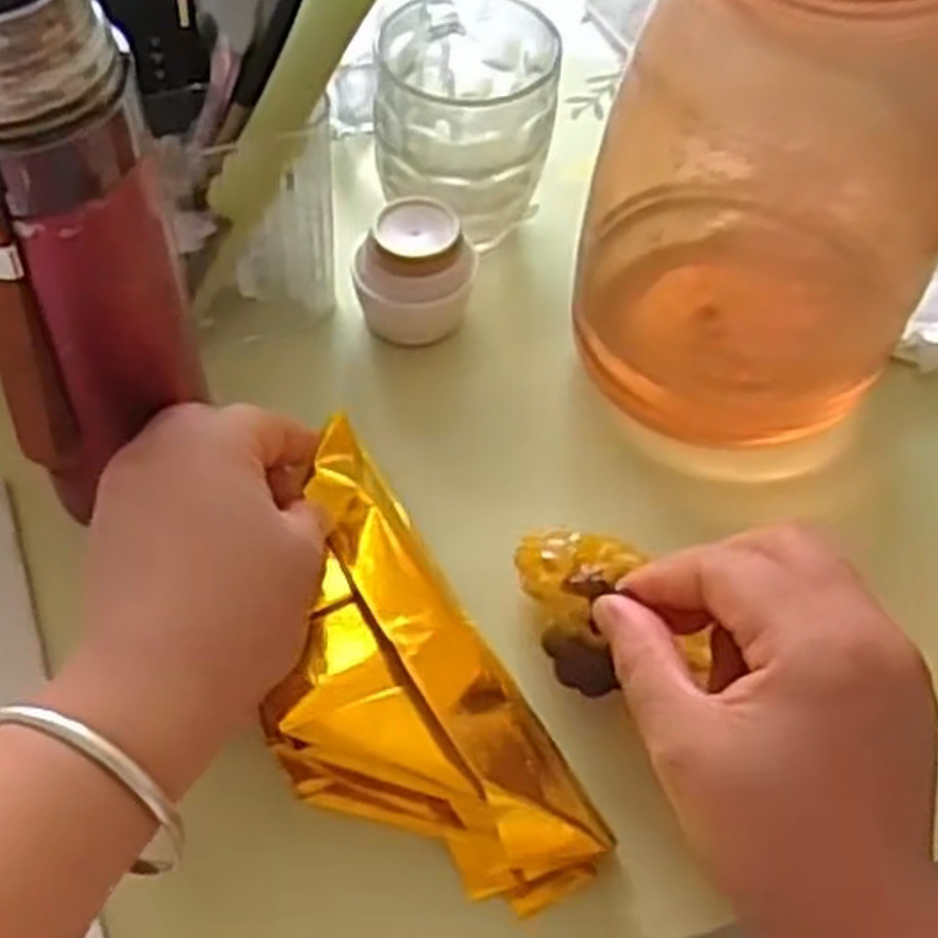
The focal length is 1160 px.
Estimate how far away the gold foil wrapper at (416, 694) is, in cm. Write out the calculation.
Edge pixels: (321, 437), (598, 871)
Real span: about 17.7 cm
Apparent span = sqrt((598 - 321)^2 + (871 - 437)^2) = 515 px
Distance = focal length * real span / apparent span = 1160 * 17.7 / 515 = 39.9 cm
